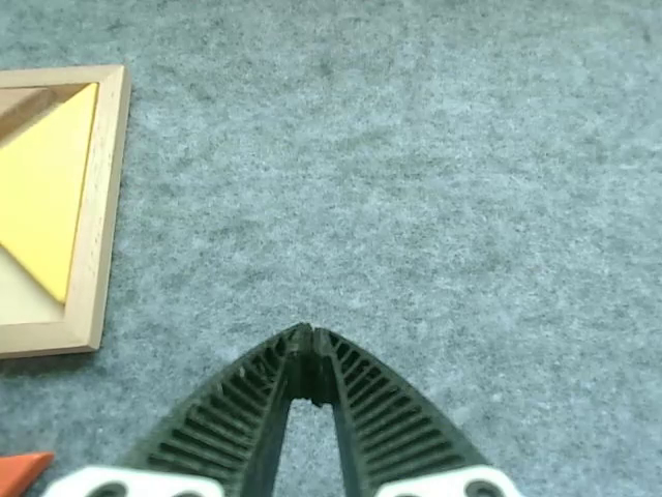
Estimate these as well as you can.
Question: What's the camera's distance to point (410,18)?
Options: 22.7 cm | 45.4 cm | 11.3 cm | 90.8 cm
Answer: 22.7 cm

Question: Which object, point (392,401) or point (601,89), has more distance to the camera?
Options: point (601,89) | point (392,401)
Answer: point (601,89)

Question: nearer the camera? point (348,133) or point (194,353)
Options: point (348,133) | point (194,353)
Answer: point (194,353)

